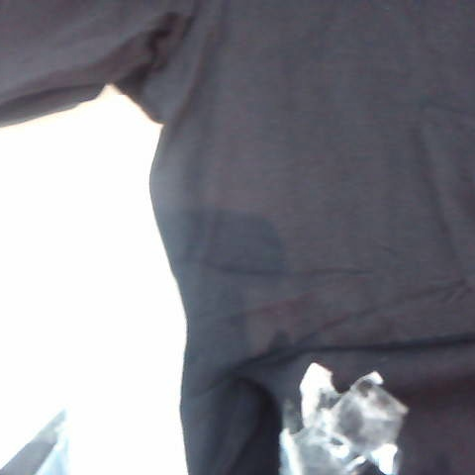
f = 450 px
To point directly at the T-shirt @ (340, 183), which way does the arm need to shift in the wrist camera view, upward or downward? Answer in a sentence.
To point straight at the T-shirt, the robot's hand shifts in its camera picture up.

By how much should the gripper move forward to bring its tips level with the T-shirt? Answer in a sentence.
Moving straight along its axis, the tool tip reaches the level of the T-shirt after 10.2 cm.

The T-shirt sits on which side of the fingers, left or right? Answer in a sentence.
Relative to my fingers, the T-shirt is on my right.

